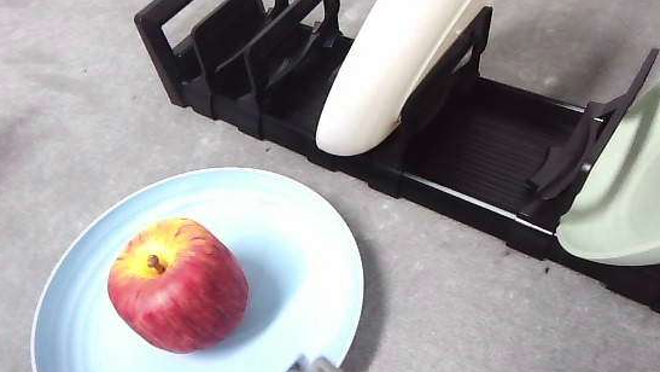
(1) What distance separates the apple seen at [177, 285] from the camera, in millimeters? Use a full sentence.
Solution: Measured from the camera, the apple seen at [177, 285] is 276 mm away.
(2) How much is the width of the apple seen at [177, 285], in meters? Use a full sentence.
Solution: Edge to edge, the apple seen at [177, 285] spans 0.075 m.
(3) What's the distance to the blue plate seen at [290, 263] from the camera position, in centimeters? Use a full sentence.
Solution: From the lens, the blue plate seen at [290, 263] is about 35.1 cm away.
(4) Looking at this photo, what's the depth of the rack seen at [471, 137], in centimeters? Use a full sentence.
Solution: The distance from the camera to the rack seen at [471, 137] is 38.2 cm.
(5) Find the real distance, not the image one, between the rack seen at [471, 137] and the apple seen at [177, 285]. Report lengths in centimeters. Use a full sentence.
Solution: Between the rack seen at [471, 137] and the apple seen at [177, 285], the distance is 23.1 cm.
